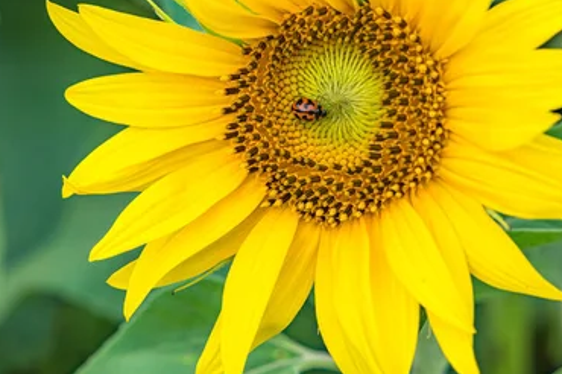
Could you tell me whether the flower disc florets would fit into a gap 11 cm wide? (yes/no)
Yes.
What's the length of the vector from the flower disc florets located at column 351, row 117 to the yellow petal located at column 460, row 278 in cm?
5.4
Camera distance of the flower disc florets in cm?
40.7
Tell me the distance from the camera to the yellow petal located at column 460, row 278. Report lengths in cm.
36.9
